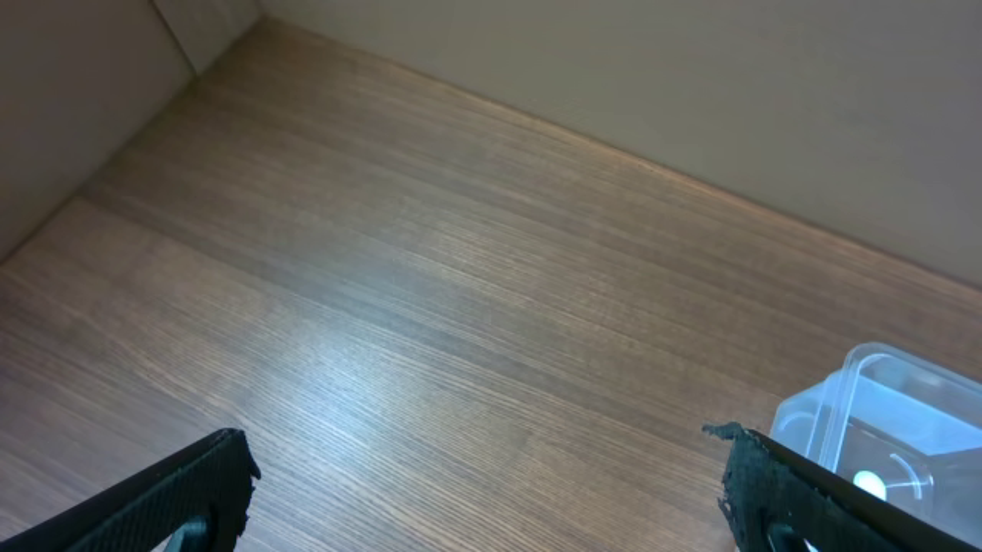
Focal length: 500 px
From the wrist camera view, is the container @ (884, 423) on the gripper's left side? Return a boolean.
False

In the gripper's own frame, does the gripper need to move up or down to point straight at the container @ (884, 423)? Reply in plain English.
To aim directly at the container @ (884, 423), the end effector must shift, in its own frame, down.

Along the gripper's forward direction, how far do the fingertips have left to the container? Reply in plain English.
Projected onto the approach axis, the distance from the fingertips to the container comes to 20.1cm.

